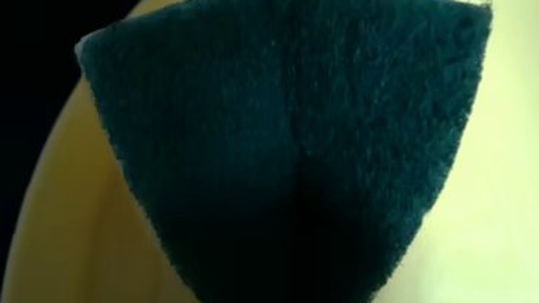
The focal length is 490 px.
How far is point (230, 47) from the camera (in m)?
0.072
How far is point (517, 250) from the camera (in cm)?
11.0
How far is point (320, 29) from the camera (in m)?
0.070
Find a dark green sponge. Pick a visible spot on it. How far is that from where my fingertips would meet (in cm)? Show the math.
Where the fingertips would meet: at (283, 294), depth ~ 9.5 cm
Dark green sponge: at (285, 90), depth ~ 7.1 cm
Ahead = object depth - fingertip depth = 7.1 - 9.5 = -2.4 cm
Right of the fingertips ~ 0.1 cm
Down from the fingertips ~ -3.9 cm
Straight-line distance = sqrt(ahead**2 + right**2 + down**2) = sqrt((-2.4)**2 + 0.1**2 + (-3.9)**2) = 4.6 cm
